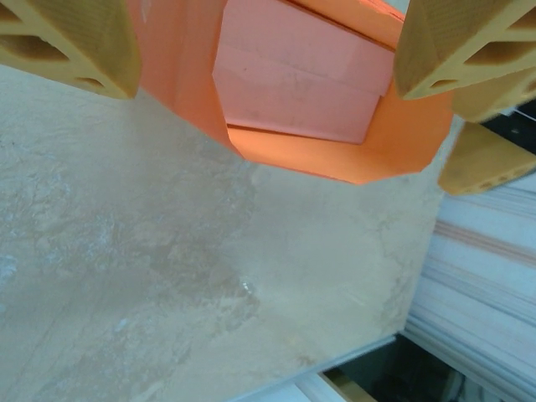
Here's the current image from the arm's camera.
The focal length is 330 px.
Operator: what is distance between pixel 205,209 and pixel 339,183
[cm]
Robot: 21.4 cm
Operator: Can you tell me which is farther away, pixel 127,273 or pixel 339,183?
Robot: pixel 339,183
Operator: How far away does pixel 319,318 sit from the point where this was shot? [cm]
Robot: 54.5 cm
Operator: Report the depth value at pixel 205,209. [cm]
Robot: 35.8 cm
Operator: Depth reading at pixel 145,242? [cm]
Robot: 32.8 cm
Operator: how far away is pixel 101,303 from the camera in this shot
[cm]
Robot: 31.7 cm
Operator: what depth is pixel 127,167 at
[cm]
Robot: 29.7 cm
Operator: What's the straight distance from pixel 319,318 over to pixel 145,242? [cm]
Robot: 33.5 cm
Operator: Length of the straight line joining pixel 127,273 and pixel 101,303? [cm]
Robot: 3.6 cm
